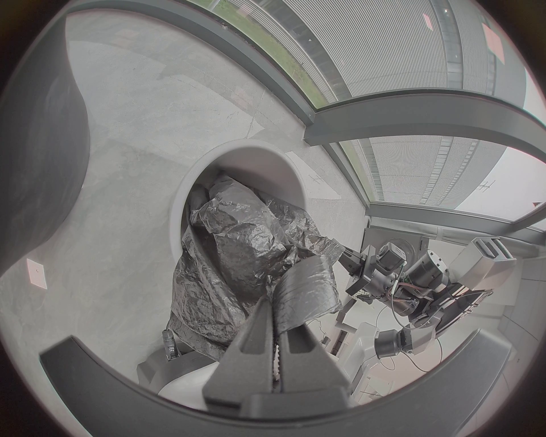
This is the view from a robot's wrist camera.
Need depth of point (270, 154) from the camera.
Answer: Maybe 18.6 centimetres.
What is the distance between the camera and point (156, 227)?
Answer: Looks like 28.0 centimetres.
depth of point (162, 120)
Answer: About 24.5 centimetres from the camera.
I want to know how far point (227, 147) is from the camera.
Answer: 14.2 centimetres or so.
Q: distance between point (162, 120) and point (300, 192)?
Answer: approx 34.9 centimetres
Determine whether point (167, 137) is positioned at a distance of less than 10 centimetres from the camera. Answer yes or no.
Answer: no
